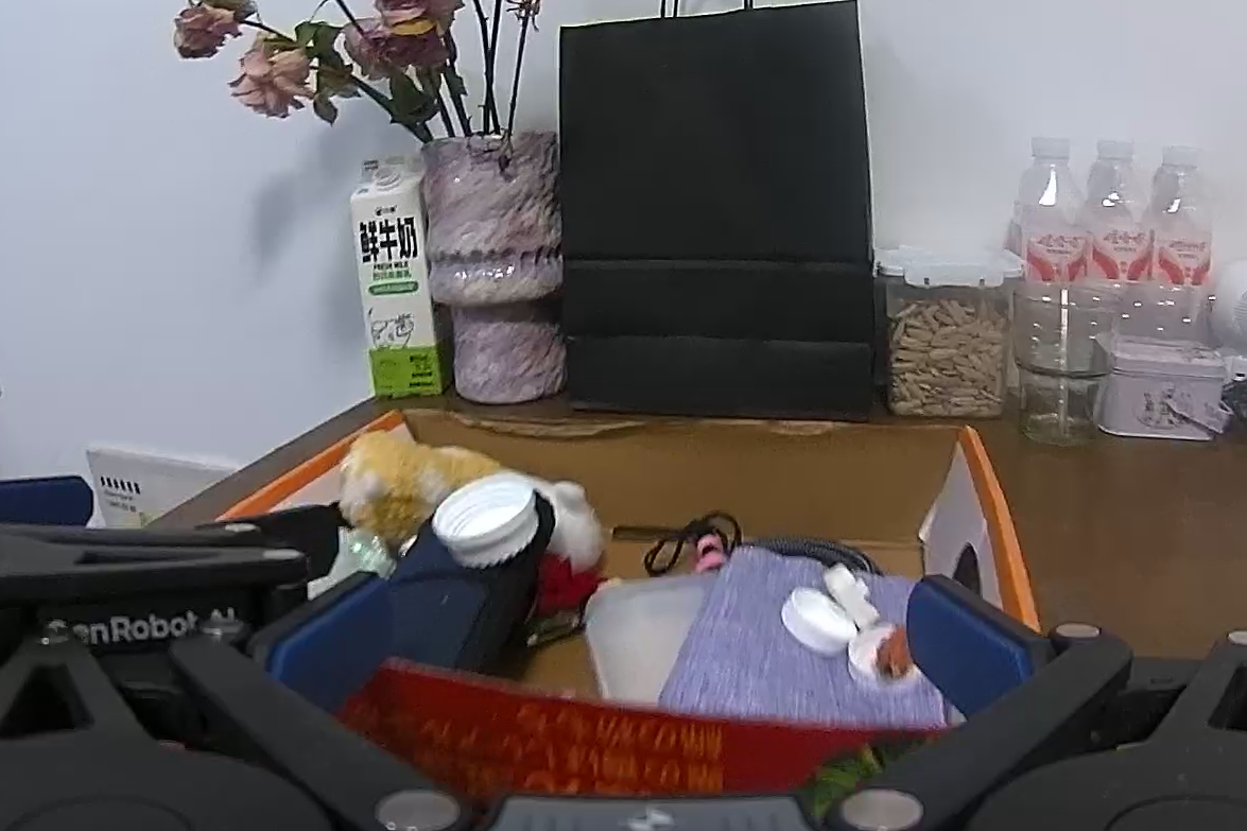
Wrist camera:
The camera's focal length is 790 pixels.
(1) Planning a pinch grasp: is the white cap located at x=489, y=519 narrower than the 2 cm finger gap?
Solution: No.
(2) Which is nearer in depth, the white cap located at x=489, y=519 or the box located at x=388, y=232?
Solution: white cap
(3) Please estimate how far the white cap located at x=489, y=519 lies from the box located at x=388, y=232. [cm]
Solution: 50.4
